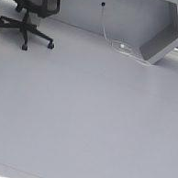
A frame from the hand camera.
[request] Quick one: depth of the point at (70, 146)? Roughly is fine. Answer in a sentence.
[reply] The camera is separated from the point at (70, 146) by 277 cm.
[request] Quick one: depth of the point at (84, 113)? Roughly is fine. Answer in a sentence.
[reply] The camera is separated from the point at (84, 113) by 323 cm.
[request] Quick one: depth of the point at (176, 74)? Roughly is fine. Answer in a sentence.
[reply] The camera is separated from the point at (176, 74) by 461 cm.
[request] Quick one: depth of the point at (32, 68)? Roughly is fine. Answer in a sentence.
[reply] The camera is separated from the point at (32, 68) by 360 cm.
